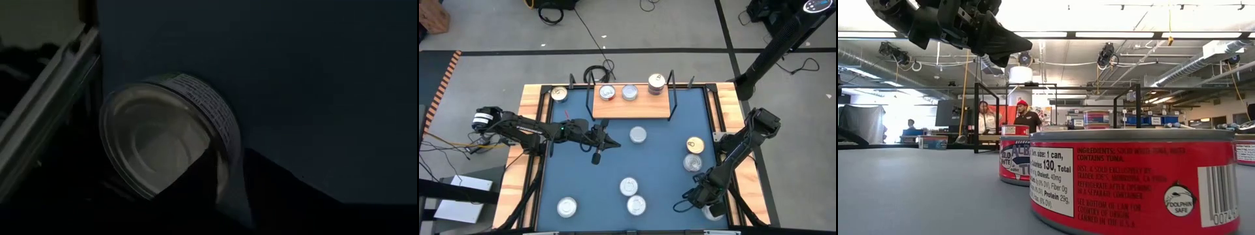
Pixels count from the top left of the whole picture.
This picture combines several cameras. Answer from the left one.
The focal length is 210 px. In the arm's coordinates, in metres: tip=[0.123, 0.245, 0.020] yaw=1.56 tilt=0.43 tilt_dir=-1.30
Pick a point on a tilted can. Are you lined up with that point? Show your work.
Tilted can: pixel (166, 133)
Where the gripper would land: (230, 154)
Offset right in the image ≈ -0.030 m
Offset up in the image ≈ 0.012 m
Image right, in the arm's axes = (cos(yaw), sin(yaw)) = (cos(1.56), sin(1.56)) = (0.011, 1.000)
Image up, in the arm's axes = (-sin(yaw), cos(yaw)) = (-1.000, 0.011)
Move = offset right × image right + offset up × image up = -0.030 × (0.011, 1.000) + 0.012 × (-1.000, 0.011) = (-0.012, -0.030) m
Target = tip + move = (0.123, 0.245) + (-0.012, -0.030) = (0.111, 0.215) m
Length of the move = √((-0.012)² + (-0.030)²) = 0.032 m
Lined up (within 0.02 m)? 0.032 ≥ 0.02, so no
